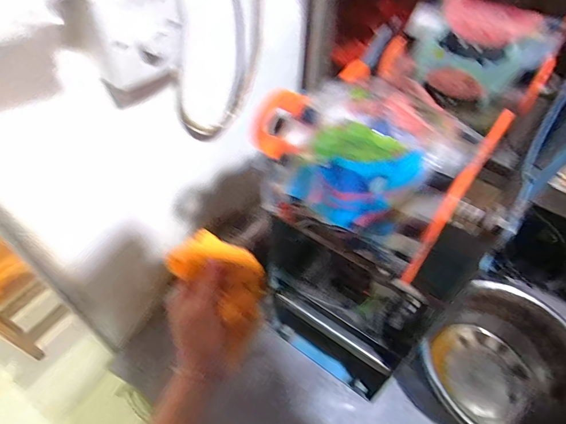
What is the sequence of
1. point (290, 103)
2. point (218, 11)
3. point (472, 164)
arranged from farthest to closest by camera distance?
point (218, 11)
point (290, 103)
point (472, 164)

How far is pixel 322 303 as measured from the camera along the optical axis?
0.479 m

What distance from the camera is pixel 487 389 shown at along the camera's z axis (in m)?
0.616

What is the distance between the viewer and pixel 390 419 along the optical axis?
1.900 feet

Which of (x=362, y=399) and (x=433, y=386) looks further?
(x=362, y=399)

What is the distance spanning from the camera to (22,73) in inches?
12.47

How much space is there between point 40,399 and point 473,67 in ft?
5.243

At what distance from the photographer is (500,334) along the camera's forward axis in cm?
64.7

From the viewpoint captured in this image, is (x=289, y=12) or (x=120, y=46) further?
(x=289, y=12)

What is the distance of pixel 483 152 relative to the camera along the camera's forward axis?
242mm

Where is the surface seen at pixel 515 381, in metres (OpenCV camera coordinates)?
(0.398, 0.291, 0.622)

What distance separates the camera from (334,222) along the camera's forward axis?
27.2 centimetres

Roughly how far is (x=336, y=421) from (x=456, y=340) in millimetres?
265

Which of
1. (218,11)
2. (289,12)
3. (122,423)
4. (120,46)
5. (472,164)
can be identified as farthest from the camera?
(122,423)

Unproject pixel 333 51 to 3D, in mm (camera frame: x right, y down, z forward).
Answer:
(86, -270, 613)

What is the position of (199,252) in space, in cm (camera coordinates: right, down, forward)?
(-8.7, 4.3, 37.8)

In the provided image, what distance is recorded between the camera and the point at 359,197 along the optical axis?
25.4cm

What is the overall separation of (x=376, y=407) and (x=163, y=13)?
2.035 feet

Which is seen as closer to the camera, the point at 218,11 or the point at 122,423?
the point at 218,11

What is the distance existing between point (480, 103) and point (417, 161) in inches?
7.01

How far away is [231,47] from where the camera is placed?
0.501 m

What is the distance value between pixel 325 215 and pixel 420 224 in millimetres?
68

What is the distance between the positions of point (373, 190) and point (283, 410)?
46.6 centimetres
